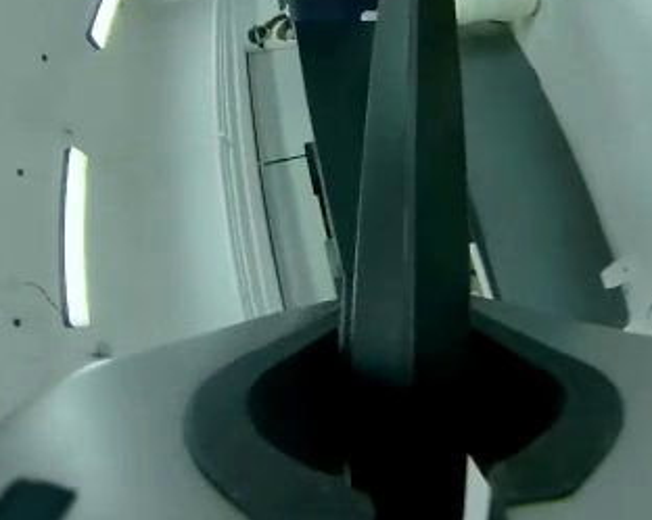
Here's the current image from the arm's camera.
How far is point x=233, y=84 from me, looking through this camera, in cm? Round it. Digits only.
342
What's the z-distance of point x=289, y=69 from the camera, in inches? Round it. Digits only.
151
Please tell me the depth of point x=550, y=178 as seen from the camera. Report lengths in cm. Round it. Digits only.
45
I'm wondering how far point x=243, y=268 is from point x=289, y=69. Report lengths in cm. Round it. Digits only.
271
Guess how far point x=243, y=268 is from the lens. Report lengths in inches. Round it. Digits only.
128
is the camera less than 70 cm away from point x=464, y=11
yep
